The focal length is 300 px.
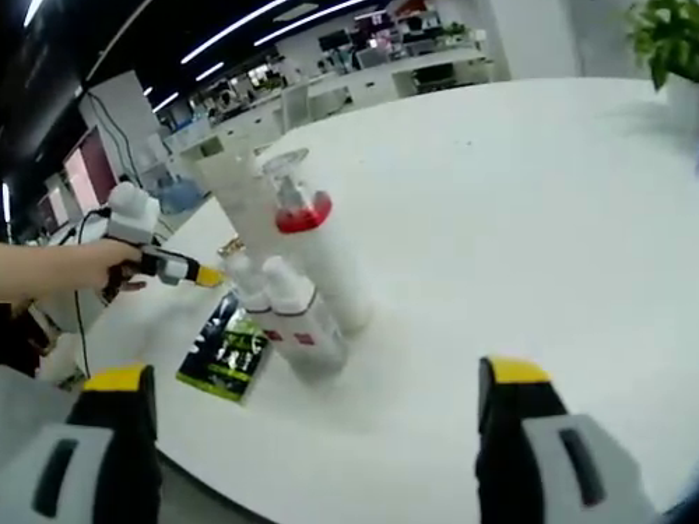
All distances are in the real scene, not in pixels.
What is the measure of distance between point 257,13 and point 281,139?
4397 mm

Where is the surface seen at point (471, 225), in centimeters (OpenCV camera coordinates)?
(14.6, -4.0, 32.6)

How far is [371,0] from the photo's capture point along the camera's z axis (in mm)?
3728

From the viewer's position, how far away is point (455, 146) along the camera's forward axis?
505 millimetres

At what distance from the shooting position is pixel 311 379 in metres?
0.243

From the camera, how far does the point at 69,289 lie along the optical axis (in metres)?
0.227

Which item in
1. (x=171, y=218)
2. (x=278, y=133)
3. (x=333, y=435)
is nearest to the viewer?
(x=333, y=435)

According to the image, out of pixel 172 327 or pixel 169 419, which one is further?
pixel 172 327

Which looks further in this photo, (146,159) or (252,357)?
(146,159)

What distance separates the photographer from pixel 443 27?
3.674 meters

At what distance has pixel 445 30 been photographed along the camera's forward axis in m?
3.662

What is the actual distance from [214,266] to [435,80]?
3262 mm

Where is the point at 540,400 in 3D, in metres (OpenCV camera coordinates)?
(0.063, 0.046, 0.073)

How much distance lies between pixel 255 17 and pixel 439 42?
3269 millimetres

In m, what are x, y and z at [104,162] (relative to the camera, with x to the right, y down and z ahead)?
(-0.625, -0.243, 0.523)

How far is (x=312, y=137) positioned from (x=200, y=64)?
5205 mm

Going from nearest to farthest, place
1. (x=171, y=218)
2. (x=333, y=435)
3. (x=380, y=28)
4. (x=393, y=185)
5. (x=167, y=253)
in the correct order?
(x=333, y=435), (x=167, y=253), (x=393, y=185), (x=171, y=218), (x=380, y=28)

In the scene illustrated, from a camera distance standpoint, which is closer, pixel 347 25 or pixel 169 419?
pixel 169 419

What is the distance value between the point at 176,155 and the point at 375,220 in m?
3.698

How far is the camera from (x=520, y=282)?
24.2 centimetres

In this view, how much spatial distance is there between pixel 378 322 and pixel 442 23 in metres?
5.774

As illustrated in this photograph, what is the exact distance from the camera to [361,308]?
10.15 inches

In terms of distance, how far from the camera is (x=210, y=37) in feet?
11.460
